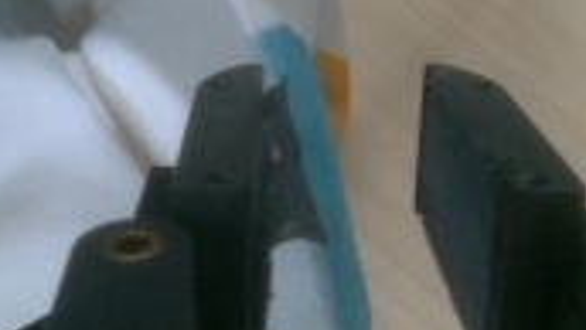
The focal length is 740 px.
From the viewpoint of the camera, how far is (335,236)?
0.112 meters

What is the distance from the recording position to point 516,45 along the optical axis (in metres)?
0.237

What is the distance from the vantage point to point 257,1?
0.350 ft

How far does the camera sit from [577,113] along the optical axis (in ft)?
0.757

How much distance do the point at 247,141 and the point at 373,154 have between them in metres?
0.145

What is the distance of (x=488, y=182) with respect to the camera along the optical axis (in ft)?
0.264

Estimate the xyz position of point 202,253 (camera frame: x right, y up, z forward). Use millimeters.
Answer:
(-9, -9, 75)

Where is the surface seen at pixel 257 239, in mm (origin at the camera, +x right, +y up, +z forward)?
(-4, -8, 78)

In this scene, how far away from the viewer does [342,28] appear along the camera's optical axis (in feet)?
0.746

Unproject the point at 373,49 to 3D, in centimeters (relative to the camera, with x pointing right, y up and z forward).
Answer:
(2.6, 3.7, 23.6)

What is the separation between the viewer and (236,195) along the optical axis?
0.245ft

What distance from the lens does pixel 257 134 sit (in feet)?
0.287

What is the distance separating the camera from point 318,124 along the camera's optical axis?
0.110 metres
